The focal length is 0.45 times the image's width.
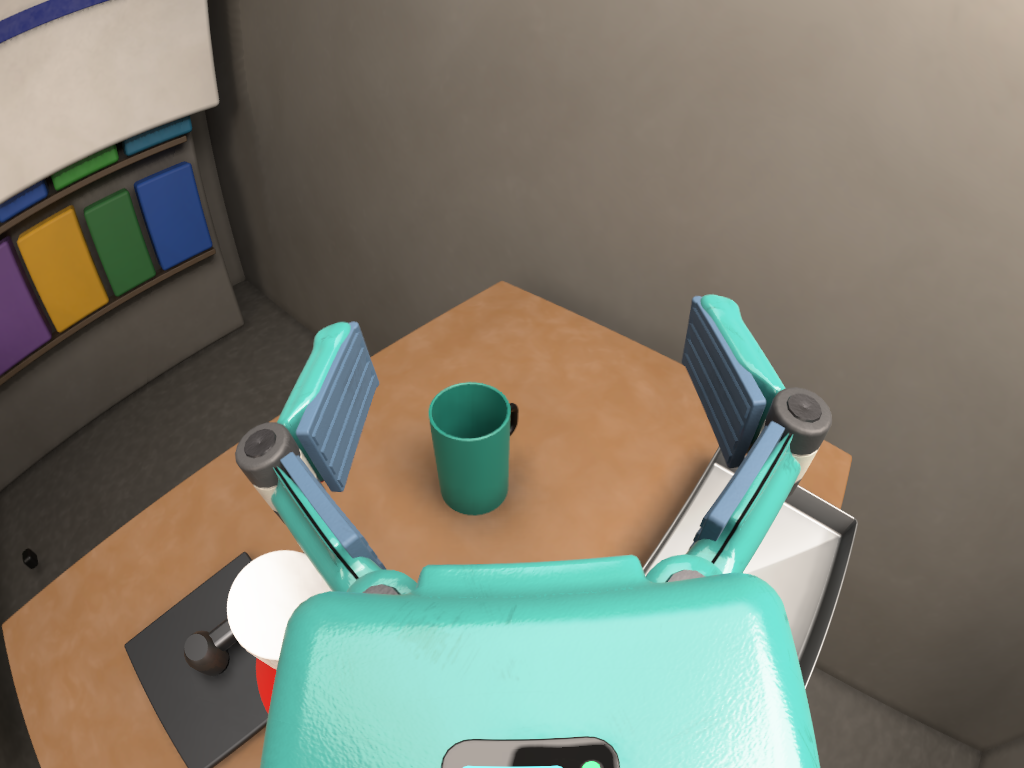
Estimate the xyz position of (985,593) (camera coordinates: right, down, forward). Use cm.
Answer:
(91.5, 40.5, 49.0)

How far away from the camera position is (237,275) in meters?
2.292

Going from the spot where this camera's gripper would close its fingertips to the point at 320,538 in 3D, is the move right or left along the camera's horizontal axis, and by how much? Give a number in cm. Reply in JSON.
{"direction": "left", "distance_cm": 4.1}

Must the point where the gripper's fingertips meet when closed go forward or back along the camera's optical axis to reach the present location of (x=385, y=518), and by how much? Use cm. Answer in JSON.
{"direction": "forward", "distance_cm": 28.7}

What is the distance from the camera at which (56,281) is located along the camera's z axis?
1083mm

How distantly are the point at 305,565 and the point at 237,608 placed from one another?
2.6cm

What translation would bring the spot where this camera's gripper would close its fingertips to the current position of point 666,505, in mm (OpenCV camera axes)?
(151, 136, 304)

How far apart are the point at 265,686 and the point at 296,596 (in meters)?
0.072

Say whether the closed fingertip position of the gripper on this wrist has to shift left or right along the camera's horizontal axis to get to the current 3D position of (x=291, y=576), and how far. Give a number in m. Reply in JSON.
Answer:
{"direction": "left", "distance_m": 0.069}

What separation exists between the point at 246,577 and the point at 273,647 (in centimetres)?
2.5

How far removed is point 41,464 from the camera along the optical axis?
127.0cm

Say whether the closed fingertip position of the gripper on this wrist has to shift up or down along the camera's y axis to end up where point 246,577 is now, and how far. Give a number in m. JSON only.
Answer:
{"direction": "down", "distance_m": 0.072}

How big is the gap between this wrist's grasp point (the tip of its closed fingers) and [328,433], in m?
0.062

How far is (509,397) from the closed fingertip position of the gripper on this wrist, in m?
0.417

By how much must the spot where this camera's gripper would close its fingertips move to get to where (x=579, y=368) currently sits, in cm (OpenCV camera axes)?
(8.3, -0.7, 45.9)

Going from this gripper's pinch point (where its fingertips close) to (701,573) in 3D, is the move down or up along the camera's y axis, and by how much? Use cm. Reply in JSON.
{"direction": "down", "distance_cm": 4.3}

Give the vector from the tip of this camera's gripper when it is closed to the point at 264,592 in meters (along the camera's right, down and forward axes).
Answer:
(-0.077, 0.074, -0.023)

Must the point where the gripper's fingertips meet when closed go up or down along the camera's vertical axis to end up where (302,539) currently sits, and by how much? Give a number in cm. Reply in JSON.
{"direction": "down", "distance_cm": 4.6}

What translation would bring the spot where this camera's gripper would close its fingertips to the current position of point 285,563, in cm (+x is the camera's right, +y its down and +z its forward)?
(-7.2, 6.7, -1.5)

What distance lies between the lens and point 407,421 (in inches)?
20.41
